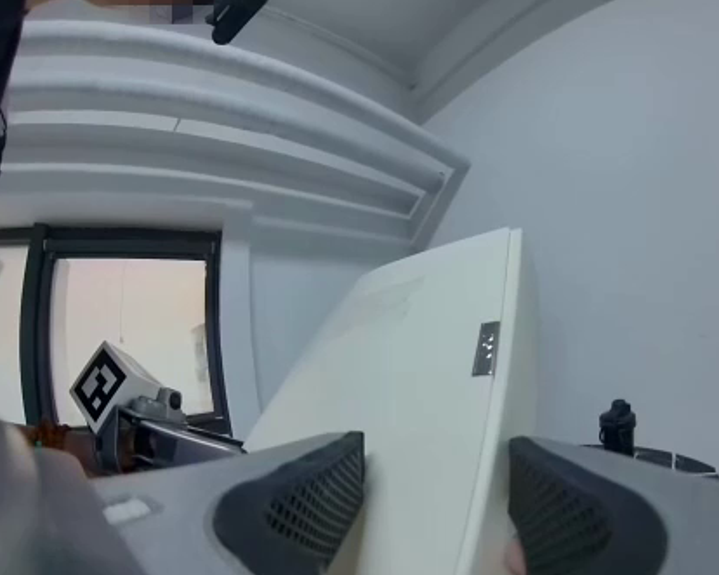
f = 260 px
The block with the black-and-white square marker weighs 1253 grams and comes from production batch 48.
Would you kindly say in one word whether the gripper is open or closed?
Open
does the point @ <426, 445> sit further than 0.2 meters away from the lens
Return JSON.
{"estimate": false}
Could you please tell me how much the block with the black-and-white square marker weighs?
1253 grams
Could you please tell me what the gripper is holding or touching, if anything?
A white panel appears between its fingers, but it isn't clear whether they are touching it.
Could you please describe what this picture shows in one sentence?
A gripper with two dark, ribbed fingers is in front of a large white panel with a small metal fitting, in a pale room with pipes along the wall, a dark-framed window and a block bearing a black-and-white square marker.
